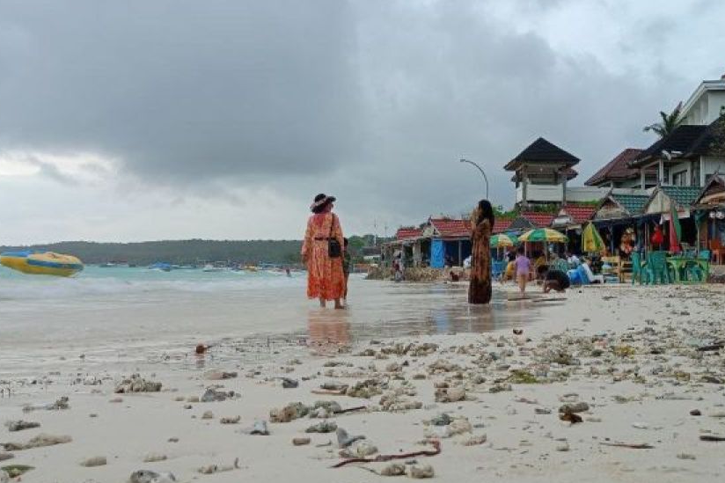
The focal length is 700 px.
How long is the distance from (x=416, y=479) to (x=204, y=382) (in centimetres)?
318

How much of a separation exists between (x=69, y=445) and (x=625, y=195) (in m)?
35.0

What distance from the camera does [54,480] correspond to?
282 cm

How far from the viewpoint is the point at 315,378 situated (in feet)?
18.1

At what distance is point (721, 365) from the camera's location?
5475mm

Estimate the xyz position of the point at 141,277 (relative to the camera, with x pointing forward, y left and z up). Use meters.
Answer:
(68.64, 21.95, -3.59)

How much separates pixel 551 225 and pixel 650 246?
9.18m

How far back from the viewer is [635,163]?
48.8 m

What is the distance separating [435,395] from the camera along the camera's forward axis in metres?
4.44

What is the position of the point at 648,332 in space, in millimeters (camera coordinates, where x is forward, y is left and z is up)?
(8539, -3350, -1069)

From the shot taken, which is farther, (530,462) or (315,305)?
(315,305)

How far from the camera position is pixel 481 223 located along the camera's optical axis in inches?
560

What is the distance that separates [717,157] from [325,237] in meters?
36.5

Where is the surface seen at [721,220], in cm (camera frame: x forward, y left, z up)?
(2853, -1404, 85)

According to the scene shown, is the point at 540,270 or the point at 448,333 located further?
the point at 540,270

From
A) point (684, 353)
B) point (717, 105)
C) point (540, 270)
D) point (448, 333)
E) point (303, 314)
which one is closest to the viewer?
point (684, 353)

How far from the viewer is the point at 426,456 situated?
2986mm

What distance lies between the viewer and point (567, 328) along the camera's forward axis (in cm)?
968

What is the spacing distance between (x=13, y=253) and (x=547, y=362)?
51918 mm

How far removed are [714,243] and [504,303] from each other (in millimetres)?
15746

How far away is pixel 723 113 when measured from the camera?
143 feet

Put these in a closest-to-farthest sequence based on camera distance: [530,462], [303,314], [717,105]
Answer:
[530,462], [303,314], [717,105]

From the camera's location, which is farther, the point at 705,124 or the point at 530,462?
the point at 705,124
